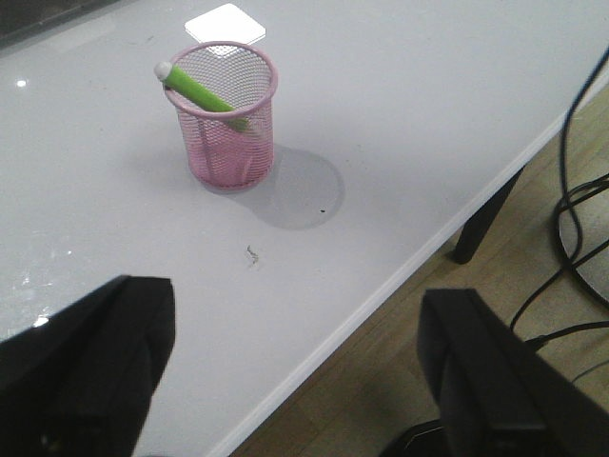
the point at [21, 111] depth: 471 mm
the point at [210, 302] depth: 369 mm
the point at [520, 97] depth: 515 mm
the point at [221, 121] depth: 348 mm
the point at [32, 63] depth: 511 mm
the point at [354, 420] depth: 1009 mm
